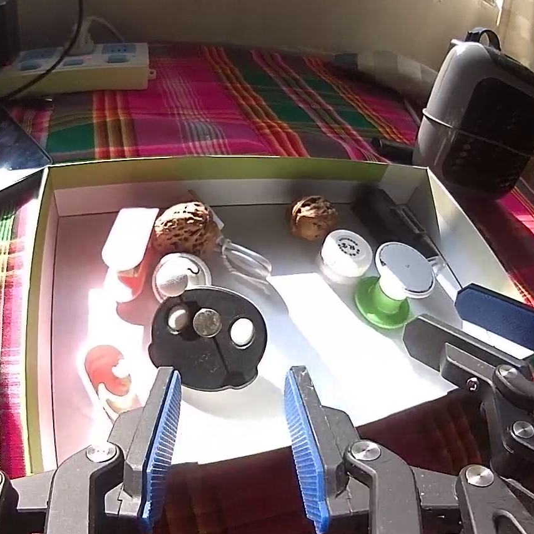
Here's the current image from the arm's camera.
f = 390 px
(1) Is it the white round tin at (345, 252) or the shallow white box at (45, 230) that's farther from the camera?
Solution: the white round tin
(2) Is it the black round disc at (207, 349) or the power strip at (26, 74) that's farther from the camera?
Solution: the power strip
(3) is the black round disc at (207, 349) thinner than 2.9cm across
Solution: no
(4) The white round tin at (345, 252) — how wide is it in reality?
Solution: 0.027m
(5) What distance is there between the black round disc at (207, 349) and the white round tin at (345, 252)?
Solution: 0.091m
